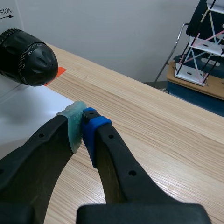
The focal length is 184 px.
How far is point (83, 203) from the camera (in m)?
0.228
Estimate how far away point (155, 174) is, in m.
0.268
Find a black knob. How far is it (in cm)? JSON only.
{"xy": [23, 58], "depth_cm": 18.0}
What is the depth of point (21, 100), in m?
0.244
